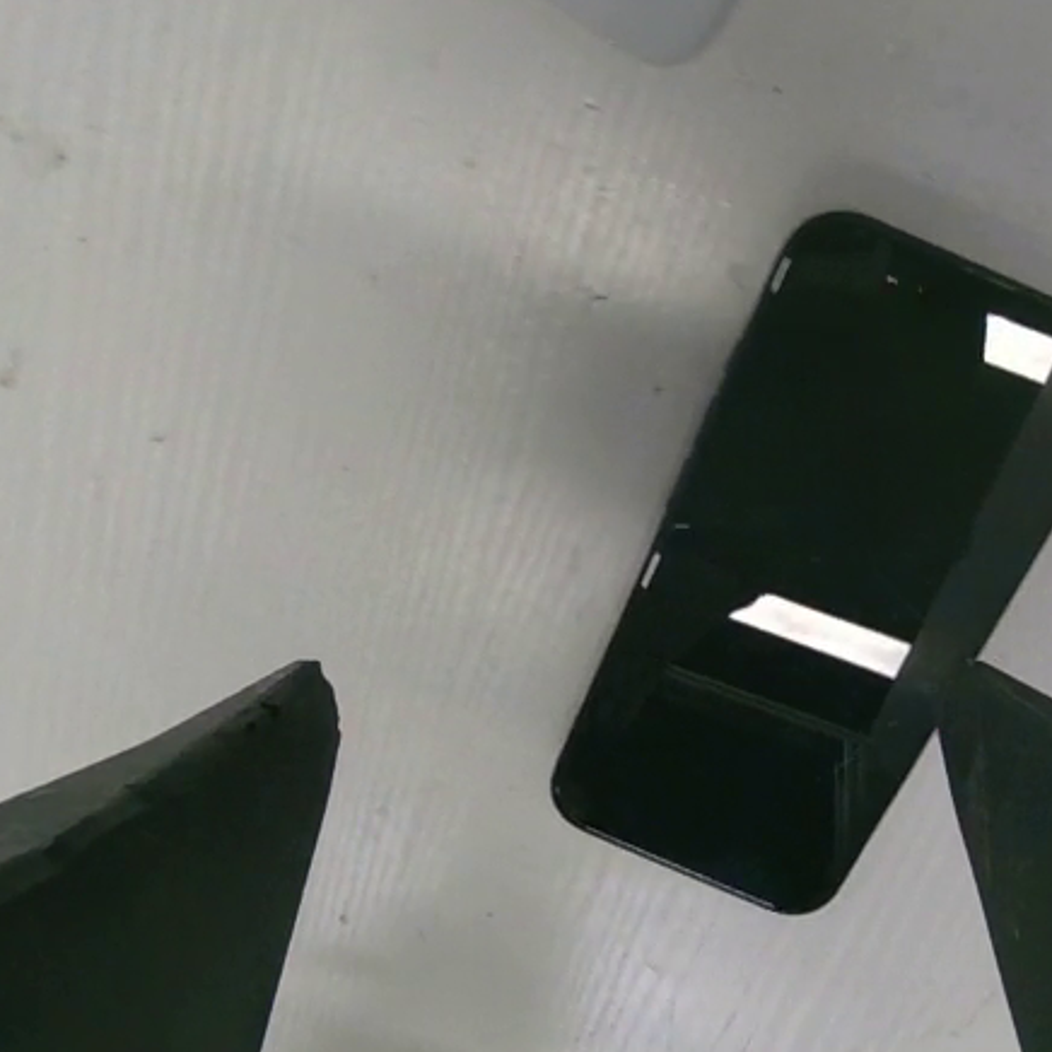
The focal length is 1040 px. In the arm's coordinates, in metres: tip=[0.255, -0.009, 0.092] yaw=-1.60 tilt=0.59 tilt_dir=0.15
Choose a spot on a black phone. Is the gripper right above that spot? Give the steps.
Black phone: pixel (927, 387)
Going straight down, the gripper lands at: (683, 539)
Gap right in the image ≈ 0.047 m
Gap up in the image ≈ 0.033 m
Image right, in the arm's axes = (cos(yaw), sin(yaw)) = (cos(-1.60), sin(-1.60)) = (-0.029, -1.000)
Image up, in the arm's axes = (-sin(yaw), cos(yaw)) = (1.000, -0.029)
Move = gap right * image right + gap up * image up = 0.047 * (-0.029, -1.000) + 0.033 * (1.000, -0.029) = (0.032, -0.048) m
Goal = tip + move = (0.255, -0.009) + (0.032, -0.048) = (0.287, -0.057) m
Distance to move = sqrt(0.032^2 + (-0.048)^2) = 0.058 m
Lined up (within 0.02 m)? 0.058 >= 0.02, so no
